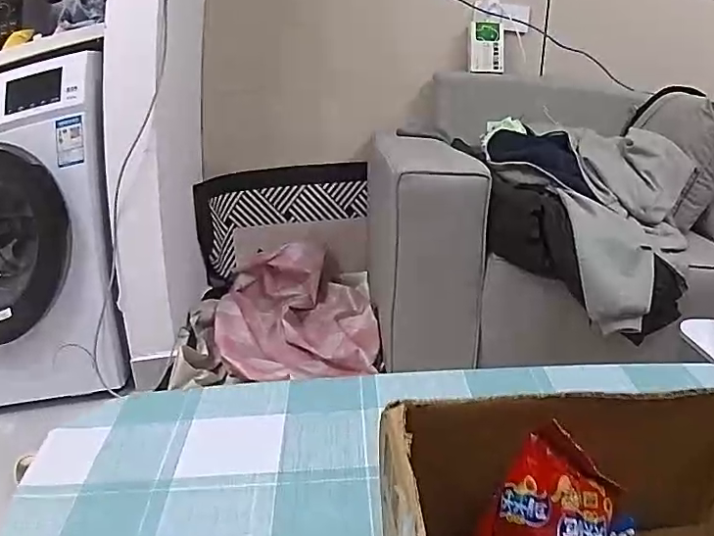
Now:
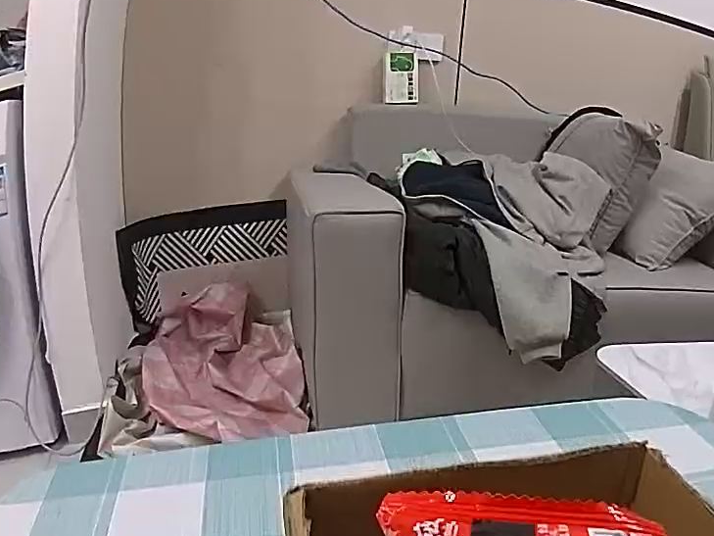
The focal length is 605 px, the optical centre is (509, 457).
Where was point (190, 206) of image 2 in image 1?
[270, 164]
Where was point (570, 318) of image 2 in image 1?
[651, 293]
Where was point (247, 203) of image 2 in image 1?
[327, 163]
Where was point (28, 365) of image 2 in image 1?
[99, 312]
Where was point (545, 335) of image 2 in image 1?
[626, 308]
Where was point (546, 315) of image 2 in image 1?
[628, 287]
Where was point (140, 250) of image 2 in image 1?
[217, 204]
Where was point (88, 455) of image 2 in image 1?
[160, 391]
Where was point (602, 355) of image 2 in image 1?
[685, 328]
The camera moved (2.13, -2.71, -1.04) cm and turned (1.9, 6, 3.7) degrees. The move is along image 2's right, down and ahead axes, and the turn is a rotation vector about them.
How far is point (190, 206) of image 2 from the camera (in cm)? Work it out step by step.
In image 1: (270, 164)
Lens distortion: too large to triangulate
Estimated depth ~ 161.0 cm
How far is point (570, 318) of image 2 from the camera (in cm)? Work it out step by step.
In image 1: (651, 293)
Lens distortion: too large to triangulate
Estimated depth ~ 135.7 cm
